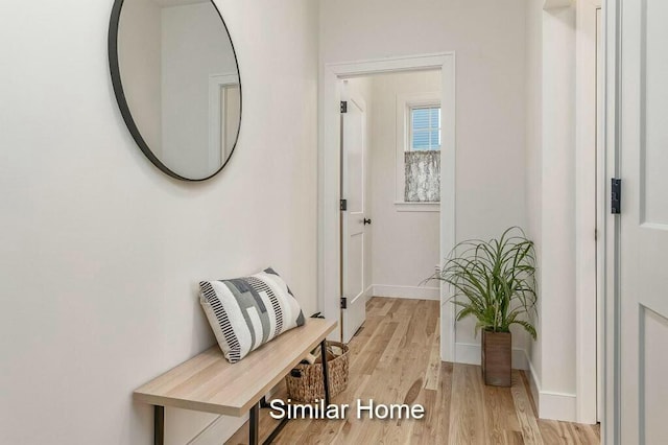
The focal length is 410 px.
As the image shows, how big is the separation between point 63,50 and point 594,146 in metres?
2.13

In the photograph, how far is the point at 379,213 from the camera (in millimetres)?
4832

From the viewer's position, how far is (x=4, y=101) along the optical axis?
949mm

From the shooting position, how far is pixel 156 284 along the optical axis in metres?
1.41

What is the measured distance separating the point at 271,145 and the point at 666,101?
1.76m

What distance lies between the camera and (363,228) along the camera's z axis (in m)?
3.91

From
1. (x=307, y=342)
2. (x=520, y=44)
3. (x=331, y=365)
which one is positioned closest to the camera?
(x=307, y=342)

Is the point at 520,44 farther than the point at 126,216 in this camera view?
Yes

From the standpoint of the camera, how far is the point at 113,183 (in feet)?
4.07

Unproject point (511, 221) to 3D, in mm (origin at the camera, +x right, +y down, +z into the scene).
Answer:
(1166, -3, 2701)

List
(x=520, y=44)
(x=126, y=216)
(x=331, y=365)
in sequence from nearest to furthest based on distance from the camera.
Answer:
(x=126, y=216)
(x=331, y=365)
(x=520, y=44)

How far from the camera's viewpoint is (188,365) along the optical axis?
153 centimetres

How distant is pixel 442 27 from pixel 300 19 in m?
0.97

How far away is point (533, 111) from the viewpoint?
231 centimetres

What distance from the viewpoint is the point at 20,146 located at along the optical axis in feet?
3.22

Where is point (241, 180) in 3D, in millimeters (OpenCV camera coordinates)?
(-441, -202, 1971)

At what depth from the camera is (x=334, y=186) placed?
3045 mm

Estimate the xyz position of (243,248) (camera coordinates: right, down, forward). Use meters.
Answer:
(-0.43, 0.12, 1.98)

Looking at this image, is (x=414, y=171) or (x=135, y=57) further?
(x=414, y=171)

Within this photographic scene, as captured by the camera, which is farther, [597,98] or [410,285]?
[410,285]

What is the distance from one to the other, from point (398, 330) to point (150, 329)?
251 centimetres

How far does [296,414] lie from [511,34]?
2.64 metres

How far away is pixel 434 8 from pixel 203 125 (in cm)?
200
